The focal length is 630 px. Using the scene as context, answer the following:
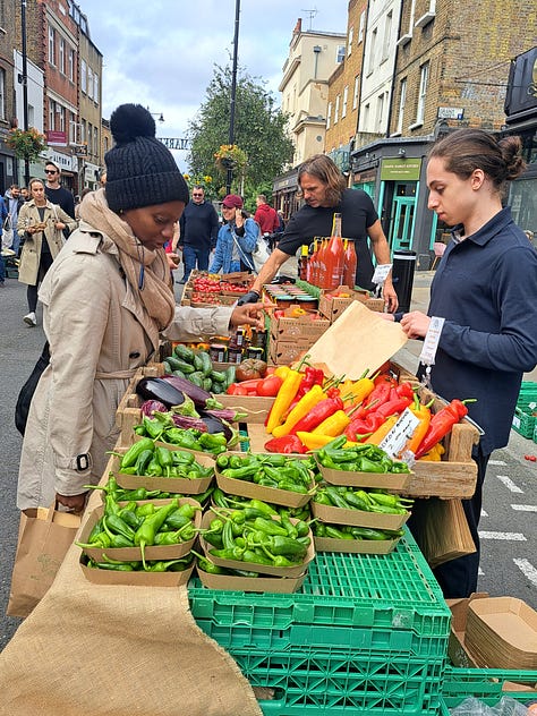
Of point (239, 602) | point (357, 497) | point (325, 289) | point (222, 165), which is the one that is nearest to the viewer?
point (239, 602)

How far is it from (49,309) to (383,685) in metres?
1.78

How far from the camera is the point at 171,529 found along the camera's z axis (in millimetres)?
1935

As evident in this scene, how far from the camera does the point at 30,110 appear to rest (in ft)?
109

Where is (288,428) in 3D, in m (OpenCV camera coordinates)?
(0.09, 0.33, 2.98)

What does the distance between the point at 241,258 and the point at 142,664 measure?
37.2 ft

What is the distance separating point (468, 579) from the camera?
9.73 ft

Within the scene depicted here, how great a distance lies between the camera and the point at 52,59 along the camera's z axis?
3728 cm

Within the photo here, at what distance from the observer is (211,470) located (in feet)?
7.25

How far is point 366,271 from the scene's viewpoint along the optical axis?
5.72 meters

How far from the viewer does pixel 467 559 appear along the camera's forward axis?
294cm

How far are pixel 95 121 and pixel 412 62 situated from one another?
36.4 m

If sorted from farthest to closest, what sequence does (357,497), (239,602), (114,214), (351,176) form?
(351,176)
(114,214)
(357,497)
(239,602)

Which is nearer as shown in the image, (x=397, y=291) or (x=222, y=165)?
(x=397, y=291)

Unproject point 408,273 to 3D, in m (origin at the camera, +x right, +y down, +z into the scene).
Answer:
(2.14, -1.29, 9.72)

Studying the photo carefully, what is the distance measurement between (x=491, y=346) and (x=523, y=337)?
0.13m

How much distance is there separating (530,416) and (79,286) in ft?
18.3

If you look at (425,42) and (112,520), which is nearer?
(112,520)

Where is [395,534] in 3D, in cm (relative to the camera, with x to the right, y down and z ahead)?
(44, 60, 217)

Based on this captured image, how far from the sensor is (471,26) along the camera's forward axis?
18.3m

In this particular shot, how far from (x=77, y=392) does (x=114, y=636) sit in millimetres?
1007

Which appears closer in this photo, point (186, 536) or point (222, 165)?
point (186, 536)

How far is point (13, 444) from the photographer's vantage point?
5.61 meters
